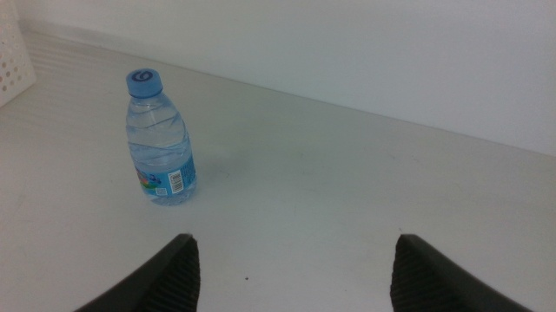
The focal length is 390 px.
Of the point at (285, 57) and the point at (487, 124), the point at (487, 124) is lower.
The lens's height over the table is 0.376 metres.
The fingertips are 0.272 metres off the table.
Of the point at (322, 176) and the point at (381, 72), the point at (381, 72) is higher.
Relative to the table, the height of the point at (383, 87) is 0.045 metres.
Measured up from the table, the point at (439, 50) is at 0.121 metres.
